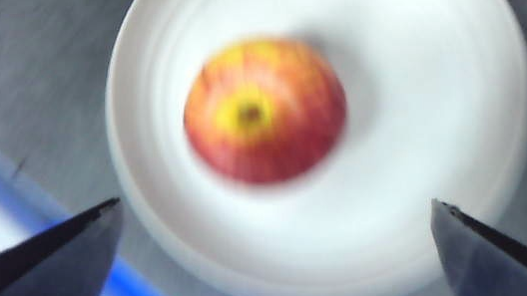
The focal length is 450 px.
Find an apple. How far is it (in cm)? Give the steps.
Location: (265, 106)
Endpoints: (210, 164), (319, 55)
Span in pixels = √((319 − 210)² + (164 − 55)²) = 154 px
Real span ≈ 6.4 cm
Distance from the camera = focal length × real span ÷ span in pixels = 450 × 6.4 ÷ 154 = 18.7 cm
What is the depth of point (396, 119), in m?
0.23
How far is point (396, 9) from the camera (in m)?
0.23
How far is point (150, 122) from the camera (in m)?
0.24
